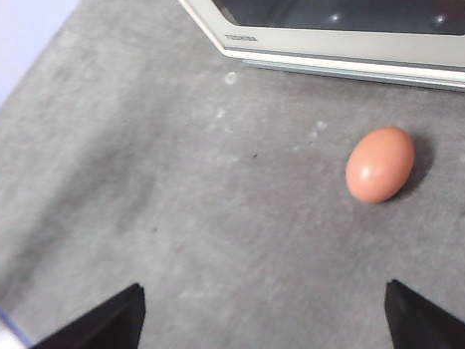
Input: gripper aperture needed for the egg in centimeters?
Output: 4.3 cm
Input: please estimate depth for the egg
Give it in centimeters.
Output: 31.1 cm
